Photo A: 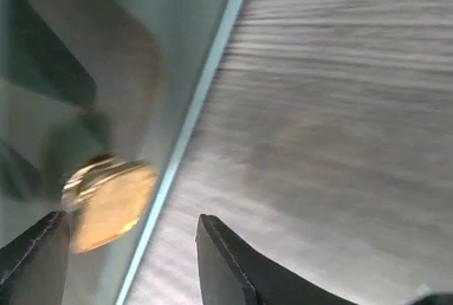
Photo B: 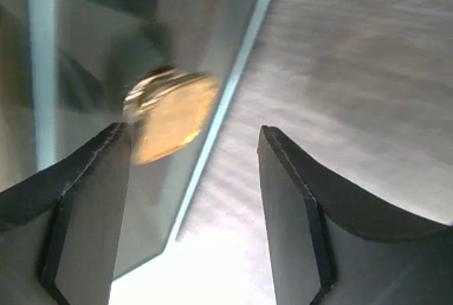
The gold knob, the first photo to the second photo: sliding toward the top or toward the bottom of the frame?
toward the top

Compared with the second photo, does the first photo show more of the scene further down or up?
up

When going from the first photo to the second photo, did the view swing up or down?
down

